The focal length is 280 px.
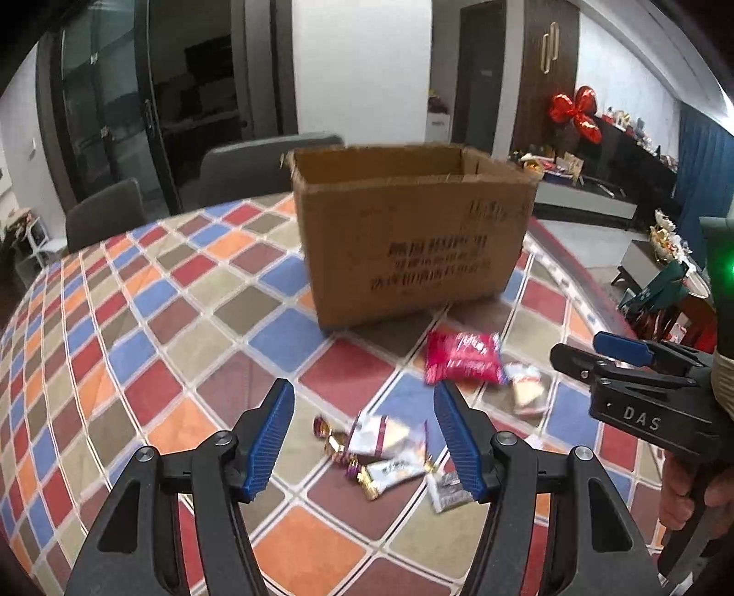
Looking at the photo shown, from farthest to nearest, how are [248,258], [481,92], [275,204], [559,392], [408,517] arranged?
[481,92]
[275,204]
[248,258]
[559,392]
[408,517]

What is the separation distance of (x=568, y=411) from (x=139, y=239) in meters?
0.779

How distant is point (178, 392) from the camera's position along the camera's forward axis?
0.232 meters

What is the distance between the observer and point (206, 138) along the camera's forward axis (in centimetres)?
230.0

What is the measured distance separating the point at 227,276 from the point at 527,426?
1.299ft

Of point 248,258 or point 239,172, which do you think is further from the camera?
point 239,172

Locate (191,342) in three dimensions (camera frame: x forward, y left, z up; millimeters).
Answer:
(276, 196, -35)

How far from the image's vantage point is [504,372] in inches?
9.78

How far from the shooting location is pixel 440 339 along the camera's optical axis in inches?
10.21

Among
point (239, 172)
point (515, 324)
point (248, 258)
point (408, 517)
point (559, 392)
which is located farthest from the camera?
point (239, 172)

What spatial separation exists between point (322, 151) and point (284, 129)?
3.296 ft

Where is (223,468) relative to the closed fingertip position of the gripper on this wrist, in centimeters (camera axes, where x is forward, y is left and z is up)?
(-6.5, 4.0, -1.1)

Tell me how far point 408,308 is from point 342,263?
9.6 cm

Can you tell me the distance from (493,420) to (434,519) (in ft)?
0.331

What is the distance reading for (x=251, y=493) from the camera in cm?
6.4

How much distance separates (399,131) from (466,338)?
3.975 feet

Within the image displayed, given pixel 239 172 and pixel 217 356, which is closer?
pixel 217 356

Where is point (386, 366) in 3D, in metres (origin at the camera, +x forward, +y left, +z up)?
(0.261, -0.021, -0.051)

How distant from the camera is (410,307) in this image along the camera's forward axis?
0.945ft

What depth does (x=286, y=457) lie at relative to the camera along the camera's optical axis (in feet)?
0.652

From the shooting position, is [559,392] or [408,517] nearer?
[408,517]

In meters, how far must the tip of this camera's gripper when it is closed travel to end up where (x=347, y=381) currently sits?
0.122

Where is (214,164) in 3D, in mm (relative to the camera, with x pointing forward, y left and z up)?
(536, 356, 351)

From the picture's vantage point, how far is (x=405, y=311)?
292 millimetres

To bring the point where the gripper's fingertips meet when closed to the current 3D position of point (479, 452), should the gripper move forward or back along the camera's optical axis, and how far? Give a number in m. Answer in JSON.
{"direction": "back", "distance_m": 0.057}

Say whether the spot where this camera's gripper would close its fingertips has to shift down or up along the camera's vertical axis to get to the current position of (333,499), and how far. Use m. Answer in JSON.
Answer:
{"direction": "down", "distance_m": 0.106}

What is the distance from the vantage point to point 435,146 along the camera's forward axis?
0.307 metres
